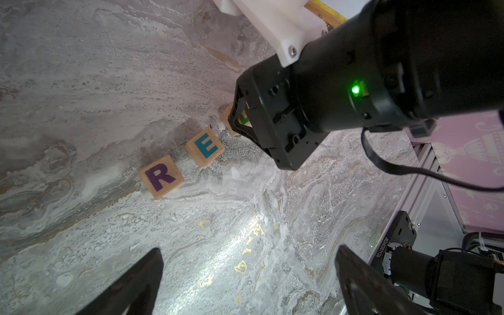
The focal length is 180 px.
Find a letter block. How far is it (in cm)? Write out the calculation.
Location: (161, 176)
Endpoints: (152, 162), (170, 190)
Apparent span = √((170 - 152)² + (190 - 162)²) = 33 px
True span ≈ 2.9 cm
Depth = focal length · true span / apparent span = 180 · 2.9 / 33 = 15.8 cm
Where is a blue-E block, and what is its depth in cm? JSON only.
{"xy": [207, 152], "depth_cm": 18.3}
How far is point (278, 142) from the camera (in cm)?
10.7
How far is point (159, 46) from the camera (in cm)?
19.7
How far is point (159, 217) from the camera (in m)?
0.186
